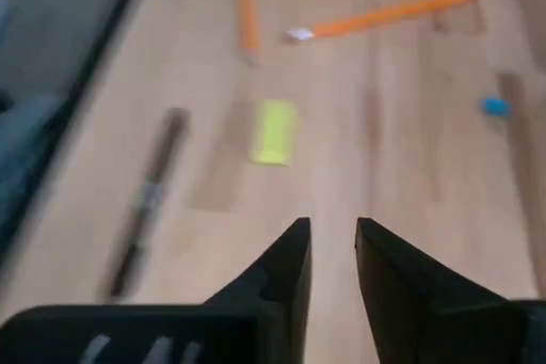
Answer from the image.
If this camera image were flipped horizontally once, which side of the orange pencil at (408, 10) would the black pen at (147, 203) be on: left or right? Right
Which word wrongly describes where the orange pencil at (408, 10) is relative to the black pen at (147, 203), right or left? Left
